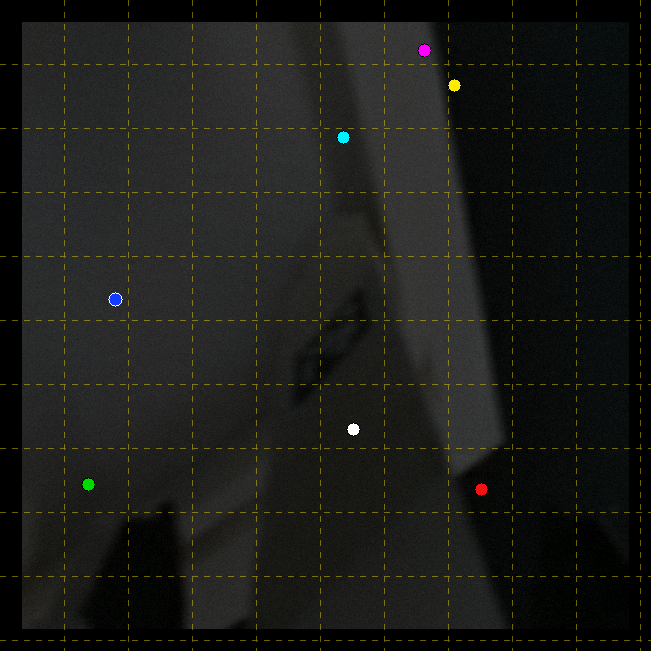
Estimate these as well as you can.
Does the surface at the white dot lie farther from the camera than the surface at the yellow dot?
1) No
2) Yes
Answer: 1) No
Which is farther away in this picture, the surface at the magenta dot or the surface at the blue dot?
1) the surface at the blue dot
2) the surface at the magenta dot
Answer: 1) the surface at the blue dot
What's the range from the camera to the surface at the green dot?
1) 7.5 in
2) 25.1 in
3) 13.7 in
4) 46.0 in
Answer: 1) 7.5 in
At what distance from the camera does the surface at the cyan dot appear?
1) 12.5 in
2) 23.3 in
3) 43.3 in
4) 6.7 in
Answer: 4) 6.7 in
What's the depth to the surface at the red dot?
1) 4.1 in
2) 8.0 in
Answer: 2) 8.0 in
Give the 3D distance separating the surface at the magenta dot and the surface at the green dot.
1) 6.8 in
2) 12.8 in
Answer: 1) 6.8 in
